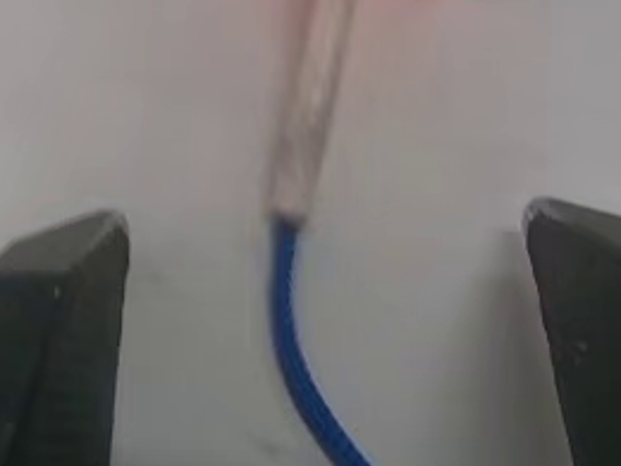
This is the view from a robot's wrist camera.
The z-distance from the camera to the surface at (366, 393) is 9.9 cm.
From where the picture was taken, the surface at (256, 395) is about 9.7 cm away.
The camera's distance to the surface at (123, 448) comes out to 9.3 cm.
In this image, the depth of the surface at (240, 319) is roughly 9.9 cm.
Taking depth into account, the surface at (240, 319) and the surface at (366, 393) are 1.5 cm apart.
